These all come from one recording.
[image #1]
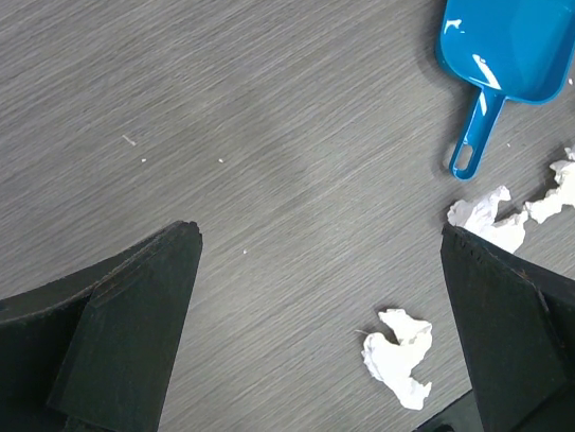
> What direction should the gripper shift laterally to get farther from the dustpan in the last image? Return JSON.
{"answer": "left"}
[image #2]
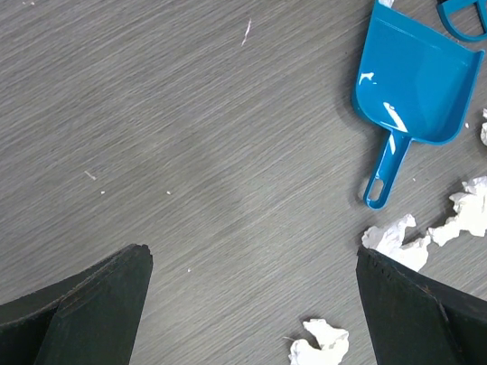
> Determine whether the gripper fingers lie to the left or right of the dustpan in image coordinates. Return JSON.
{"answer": "left"}
